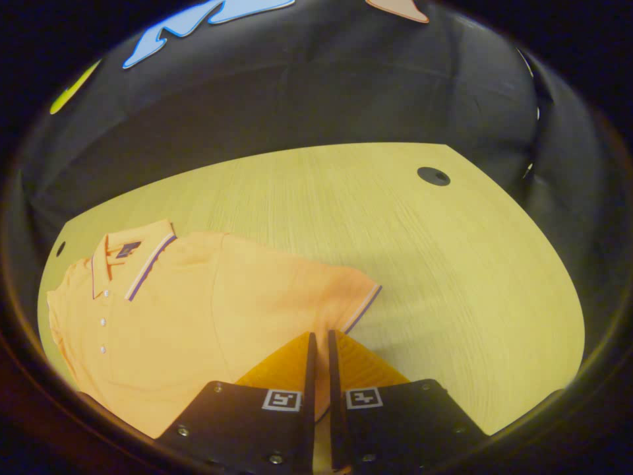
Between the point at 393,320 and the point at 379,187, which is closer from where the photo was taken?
the point at 393,320

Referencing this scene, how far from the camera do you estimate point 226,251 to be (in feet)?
0.642

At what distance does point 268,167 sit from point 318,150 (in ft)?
0.306

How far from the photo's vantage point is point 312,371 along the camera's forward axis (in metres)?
0.089

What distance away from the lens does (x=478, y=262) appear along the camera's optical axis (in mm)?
168

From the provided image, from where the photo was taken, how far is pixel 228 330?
5.68 inches

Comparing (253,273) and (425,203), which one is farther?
(425,203)

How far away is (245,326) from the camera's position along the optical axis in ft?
0.481

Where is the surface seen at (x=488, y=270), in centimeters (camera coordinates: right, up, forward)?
(17.5, -3.7, 16.0)

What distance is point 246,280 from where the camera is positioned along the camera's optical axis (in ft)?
0.571

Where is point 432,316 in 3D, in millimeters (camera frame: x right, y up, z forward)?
(93, -71, 139)

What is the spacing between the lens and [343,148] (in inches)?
12.95

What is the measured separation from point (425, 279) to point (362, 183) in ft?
0.517

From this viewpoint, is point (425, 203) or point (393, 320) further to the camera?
point (425, 203)

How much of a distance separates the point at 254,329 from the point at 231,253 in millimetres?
88

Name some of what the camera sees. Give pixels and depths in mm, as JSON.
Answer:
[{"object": "sleeve", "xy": [352, 300], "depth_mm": 154}, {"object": "shirt", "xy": [174, 330], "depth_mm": 142}]

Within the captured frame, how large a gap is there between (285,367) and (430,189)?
276 millimetres

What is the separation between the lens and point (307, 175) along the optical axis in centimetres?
27.3
